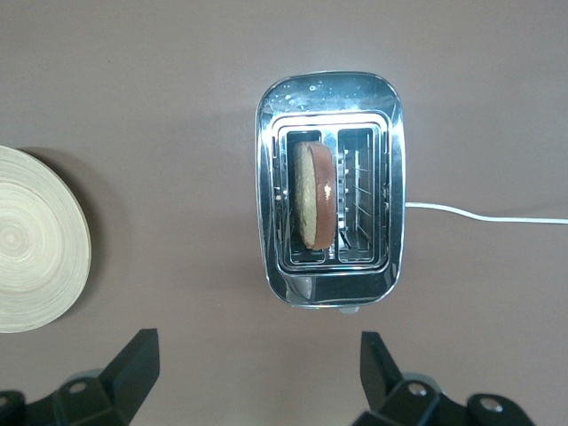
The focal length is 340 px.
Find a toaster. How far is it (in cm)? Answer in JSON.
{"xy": [346, 111], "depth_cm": 34.2}
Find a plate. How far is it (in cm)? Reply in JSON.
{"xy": [44, 230], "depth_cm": 55.4}
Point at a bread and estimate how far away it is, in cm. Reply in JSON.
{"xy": [314, 170], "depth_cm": 30.5}
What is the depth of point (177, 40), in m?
0.512
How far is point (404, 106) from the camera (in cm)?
51.7
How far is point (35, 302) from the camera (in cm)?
56.3
